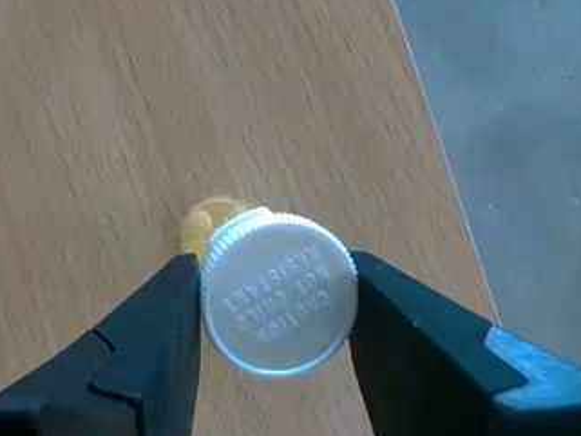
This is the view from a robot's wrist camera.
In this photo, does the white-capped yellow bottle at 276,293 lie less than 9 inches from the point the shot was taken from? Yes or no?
Yes.
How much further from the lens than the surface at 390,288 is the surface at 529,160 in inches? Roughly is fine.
Approximately 50 inches.
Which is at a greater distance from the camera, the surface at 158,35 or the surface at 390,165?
The surface at 390,165.
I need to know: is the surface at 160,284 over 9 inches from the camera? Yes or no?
No.
